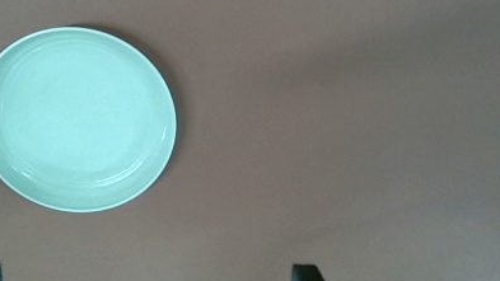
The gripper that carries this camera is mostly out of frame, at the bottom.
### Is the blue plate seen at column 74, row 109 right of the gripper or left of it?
Left

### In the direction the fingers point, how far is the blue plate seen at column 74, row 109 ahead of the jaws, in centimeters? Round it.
34 cm

